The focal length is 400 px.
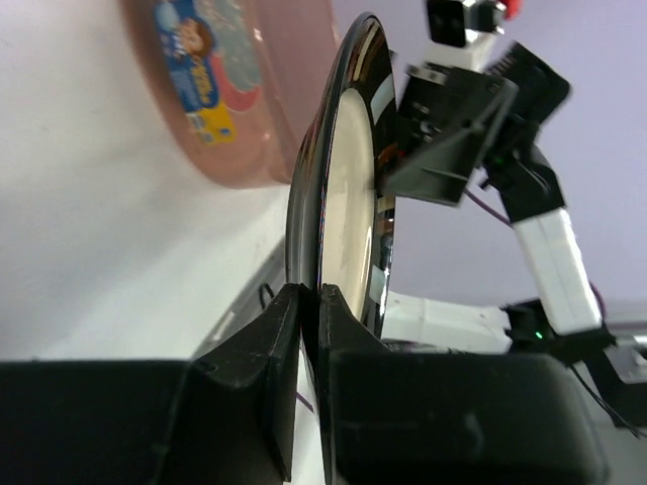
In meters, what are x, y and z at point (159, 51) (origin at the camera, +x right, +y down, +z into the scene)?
(-0.174, -0.206, 0.408)

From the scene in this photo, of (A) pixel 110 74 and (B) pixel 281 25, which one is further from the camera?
(B) pixel 281 25

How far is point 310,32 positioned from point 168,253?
487 mm

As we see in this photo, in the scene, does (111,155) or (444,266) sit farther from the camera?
(444,266)

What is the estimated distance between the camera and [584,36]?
0.62 m

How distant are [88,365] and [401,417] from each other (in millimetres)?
28

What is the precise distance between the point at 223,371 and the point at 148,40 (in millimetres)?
453

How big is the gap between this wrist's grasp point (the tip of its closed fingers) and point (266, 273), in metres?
0.50

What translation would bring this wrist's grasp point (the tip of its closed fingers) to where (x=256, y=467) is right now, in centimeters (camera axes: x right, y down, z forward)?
(-0.7, 2.3, -7.9)

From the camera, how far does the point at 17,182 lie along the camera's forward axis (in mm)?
286

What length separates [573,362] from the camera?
0.49 m

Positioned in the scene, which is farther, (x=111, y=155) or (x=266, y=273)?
(x=266, y=273)

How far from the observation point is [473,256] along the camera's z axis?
0.86m

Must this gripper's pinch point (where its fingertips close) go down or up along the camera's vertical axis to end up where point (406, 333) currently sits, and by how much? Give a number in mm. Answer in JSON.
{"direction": "down", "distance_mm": 101}

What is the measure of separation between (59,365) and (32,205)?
12.99 inches

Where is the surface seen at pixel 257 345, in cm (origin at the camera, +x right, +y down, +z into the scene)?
(-1.5, 2.1, 8.7)

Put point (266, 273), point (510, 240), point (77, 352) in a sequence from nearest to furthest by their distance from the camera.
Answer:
point (77, 352)
point (266, 273)
point (510, 240)

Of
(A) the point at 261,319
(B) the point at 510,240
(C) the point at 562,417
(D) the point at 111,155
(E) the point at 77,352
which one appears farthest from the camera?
(B) the point at 510,240

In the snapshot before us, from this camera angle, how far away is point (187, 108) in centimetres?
41.8

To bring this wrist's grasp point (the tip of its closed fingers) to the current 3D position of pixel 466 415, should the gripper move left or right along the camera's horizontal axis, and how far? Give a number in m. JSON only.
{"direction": "right", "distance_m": 0.017}

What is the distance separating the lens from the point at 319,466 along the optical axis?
2.271 feet

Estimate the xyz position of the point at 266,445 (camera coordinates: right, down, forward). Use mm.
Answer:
(-10, 34, 67)

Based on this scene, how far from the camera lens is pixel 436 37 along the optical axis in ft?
1.08

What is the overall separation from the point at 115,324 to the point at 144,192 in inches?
5.40

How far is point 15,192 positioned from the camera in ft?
0.93

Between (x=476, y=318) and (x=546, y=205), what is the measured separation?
190mm

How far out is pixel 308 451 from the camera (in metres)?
0.66
